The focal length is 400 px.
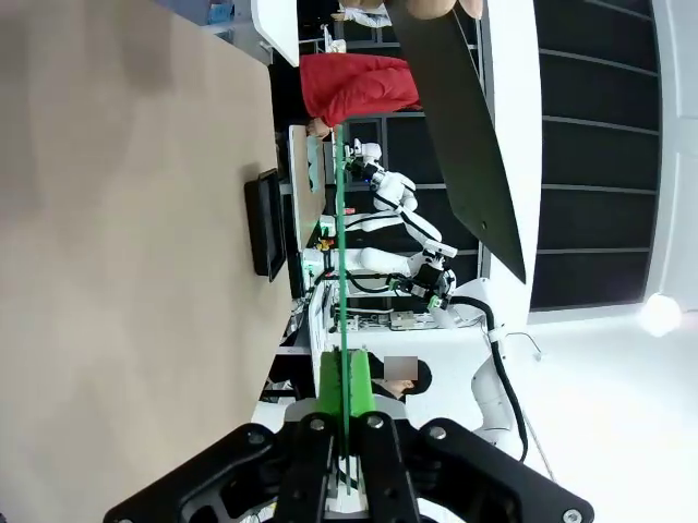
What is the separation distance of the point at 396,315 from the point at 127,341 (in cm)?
505.5

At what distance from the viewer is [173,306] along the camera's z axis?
375 mm

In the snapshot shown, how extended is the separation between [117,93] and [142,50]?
63mm

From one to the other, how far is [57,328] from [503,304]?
203.97 inches

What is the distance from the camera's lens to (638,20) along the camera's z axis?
11.878ft

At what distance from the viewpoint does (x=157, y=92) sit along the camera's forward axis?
0.333m

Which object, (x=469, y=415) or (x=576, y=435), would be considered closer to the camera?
(x=576, y=435)

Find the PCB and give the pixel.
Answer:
(340, 251)

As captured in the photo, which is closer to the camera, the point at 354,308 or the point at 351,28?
the point at 351,28

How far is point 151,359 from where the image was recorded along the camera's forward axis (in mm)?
322

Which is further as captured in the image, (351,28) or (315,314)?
(351,28)

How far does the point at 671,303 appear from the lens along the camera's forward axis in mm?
2299

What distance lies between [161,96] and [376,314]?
198.41 inches

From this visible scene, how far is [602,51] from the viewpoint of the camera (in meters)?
3.872

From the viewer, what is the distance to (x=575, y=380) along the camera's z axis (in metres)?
3.779

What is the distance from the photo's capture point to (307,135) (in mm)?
2030

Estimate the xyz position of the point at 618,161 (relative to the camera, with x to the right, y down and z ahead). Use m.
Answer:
(3.706, -1.449, 4.392)

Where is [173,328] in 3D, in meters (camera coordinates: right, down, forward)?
(-0.177, 0.062, 0.373)
